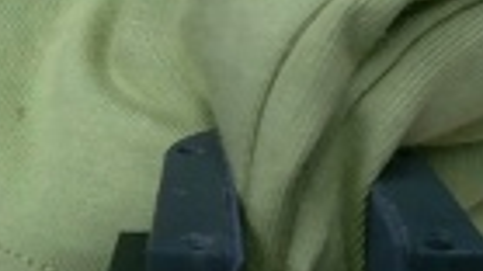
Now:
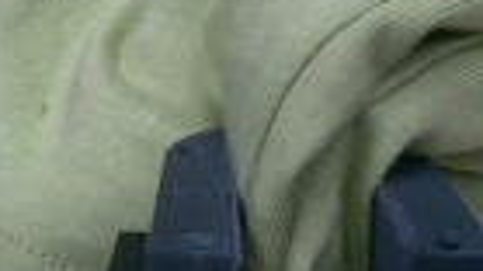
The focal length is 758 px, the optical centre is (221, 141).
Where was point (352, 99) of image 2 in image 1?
moved
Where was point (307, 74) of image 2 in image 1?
moved
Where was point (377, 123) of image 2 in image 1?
moved
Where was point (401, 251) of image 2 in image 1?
on the gripper
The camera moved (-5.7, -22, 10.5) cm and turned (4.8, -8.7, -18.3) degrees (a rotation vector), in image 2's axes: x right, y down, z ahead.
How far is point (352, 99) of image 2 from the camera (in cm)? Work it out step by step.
Match in image 1: it moved, so can't triangulate
Depth by eye ≈ 8.6 cm
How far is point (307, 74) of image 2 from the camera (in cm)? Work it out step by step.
Match in image 1: it moved, so can't triangulate
Depth by eye ≈ 8.7 cm
